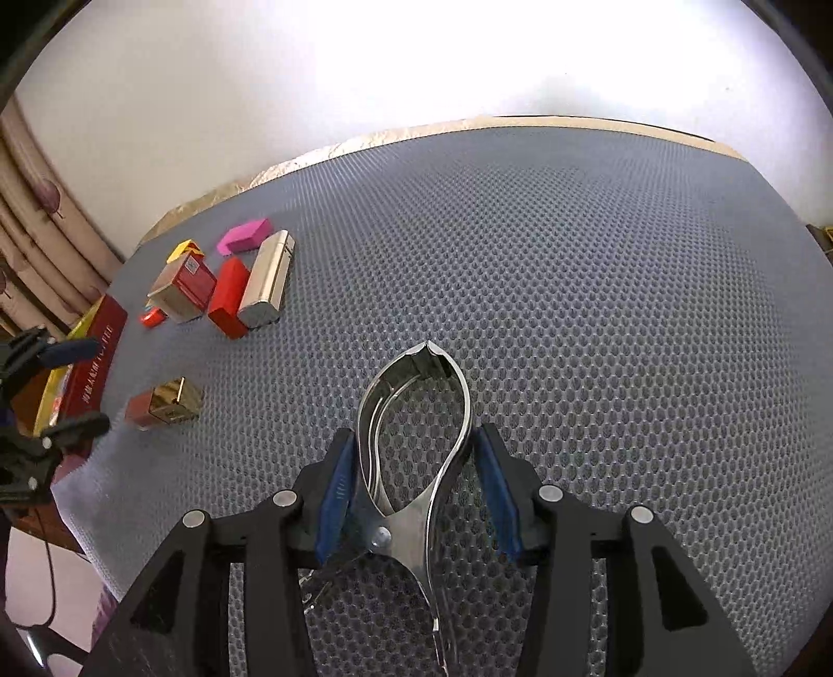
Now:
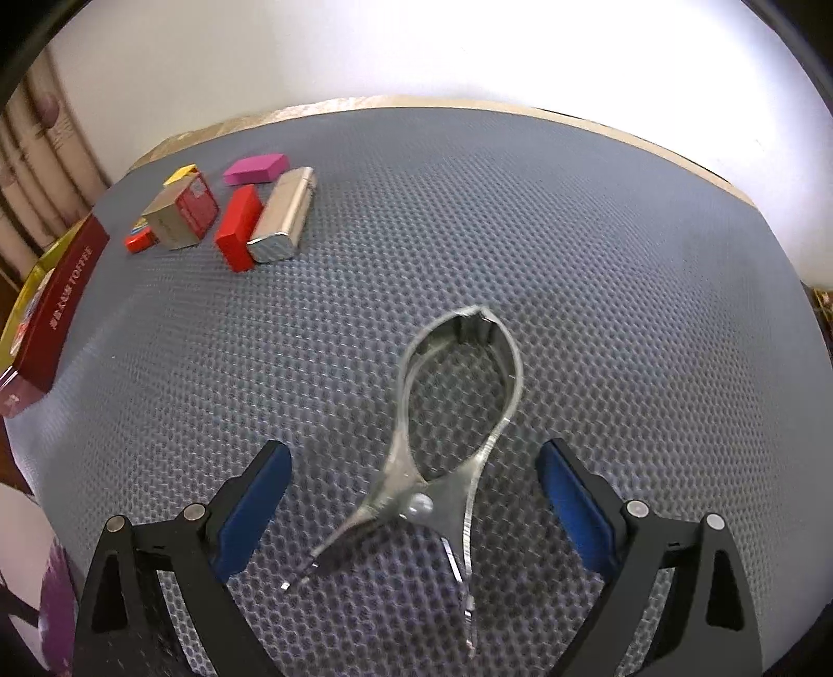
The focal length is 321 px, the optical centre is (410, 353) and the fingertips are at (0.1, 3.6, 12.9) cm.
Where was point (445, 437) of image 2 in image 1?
[411, 471]
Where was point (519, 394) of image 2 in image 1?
[468, 418]
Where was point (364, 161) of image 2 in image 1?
[337, 211]
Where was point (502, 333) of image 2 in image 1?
[450, 363]
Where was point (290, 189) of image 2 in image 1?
[268, 256]
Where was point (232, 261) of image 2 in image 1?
[227, 330]
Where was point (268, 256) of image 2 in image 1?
[258, 321]
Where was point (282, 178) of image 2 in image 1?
[262, 246]
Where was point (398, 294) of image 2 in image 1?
[367, 340]
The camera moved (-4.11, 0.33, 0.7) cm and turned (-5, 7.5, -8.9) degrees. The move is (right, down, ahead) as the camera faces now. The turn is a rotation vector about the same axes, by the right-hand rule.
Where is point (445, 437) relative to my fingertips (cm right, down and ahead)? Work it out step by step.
Same point in image 1: (411, 471)
Lens distortion: small
Without the rotation = (411, 471) rotated by (5, -7.5, 8.9) degrees = (354, 437)
Shift in x = 354 - 445 = -91 px
Pixels from centre = 354 - 410 = -56 px
Depth = (focal length · move right - pixels from centre · move ahead) / shift = (321 · (-4.11) - (-56) · 0.7) / (-91) = (-1319.31 - (-39.2)) / (-91) = -1280.11 / (-91) = 14.1 cm
Right of the camera = (x - centre x) · depth / focal length = (445 - 410) · 14.1 / 321 = 1.5 cm
Down from the camera = (y - centre y) · depth / focal length = (437 - 353) · 14.1 / 321 = 3.7 cm
From the fingertips = (right, down, depth) - fingertips = (1.5, 3.7, 14.1) - (0.1, 3.6, 12.9) = (1.4, 0.1, 1.2) cm
If I closed now, would that point be between the fingertips? maybe
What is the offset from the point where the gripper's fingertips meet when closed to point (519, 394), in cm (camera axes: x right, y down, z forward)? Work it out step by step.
Same point in image 1: (468, 418)
Lens distortion: small
Without the rotation = (468, 418) rotated by (5, -7.5, 8.9) degrees = (417, 393)
Shift in x = 417 - 519 = -102 px
Pixels from centre = 417 - 410 = 7 px
Depth = (focal length · move right - pixels from centre · move ahead) / shift = (321 · (-4.11) - 7 · 0.7) / (-102) = (-1319.31 - 4.9) / (-102) = -1324.21 / (-102) = 13.0 cm
Right of the camera ≈ 4.6 cm
Down from the camera ≈ 1.7 cm
From the fingertips = (right, down, depth) - fingertips = (4.6, 1.7, 13.0) - (0.1, 3.6, 12.9) = (4.5, -1.9, 0.1) cm
If I closed now, would that point be between the fingertips? no
